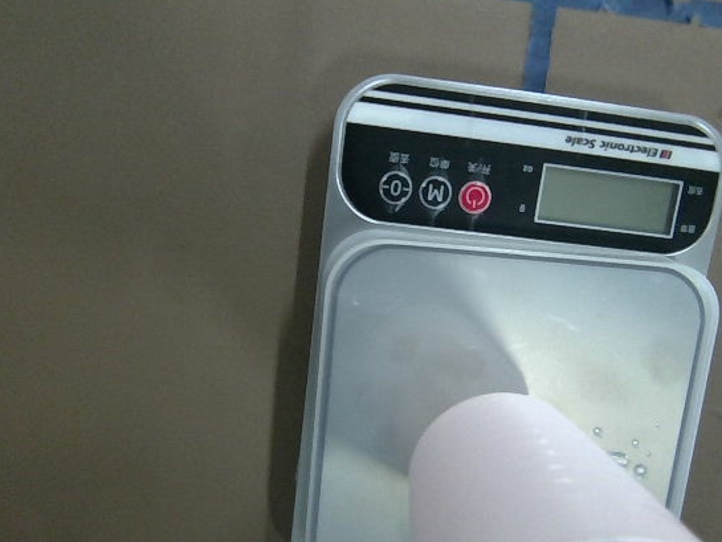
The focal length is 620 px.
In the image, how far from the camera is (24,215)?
23.5 cm

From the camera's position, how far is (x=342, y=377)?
216 mm

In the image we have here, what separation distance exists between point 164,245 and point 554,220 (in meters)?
0.148

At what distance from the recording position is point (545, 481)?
147mm

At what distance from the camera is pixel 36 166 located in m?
0.232

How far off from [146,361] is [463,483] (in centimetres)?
14.3

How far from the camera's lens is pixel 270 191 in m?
0.239

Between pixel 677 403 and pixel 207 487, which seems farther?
pixel 207 487

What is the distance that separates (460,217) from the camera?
224 millimetres

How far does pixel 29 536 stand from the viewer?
0.256 meters

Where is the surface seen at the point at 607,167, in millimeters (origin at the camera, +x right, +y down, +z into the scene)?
(90, -38, 224)

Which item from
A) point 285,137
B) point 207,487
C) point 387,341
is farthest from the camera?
point 207,487

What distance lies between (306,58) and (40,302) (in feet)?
0.453

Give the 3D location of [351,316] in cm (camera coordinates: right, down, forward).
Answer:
(-0.3, 1.6, 21.3)

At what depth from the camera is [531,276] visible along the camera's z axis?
0.704ft

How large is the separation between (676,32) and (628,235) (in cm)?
8.3

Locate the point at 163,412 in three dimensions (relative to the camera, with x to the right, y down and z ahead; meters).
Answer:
(-0.080, 0.058, 0.251)

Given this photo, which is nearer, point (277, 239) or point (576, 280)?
point (576, 280)

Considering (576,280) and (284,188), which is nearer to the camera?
(576,280)

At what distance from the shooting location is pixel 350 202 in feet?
0.725

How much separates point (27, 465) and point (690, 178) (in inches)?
11.13

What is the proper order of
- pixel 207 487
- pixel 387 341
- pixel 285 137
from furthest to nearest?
1. pixel 207 487
2. pixel 285 137
3. pixel 387 341
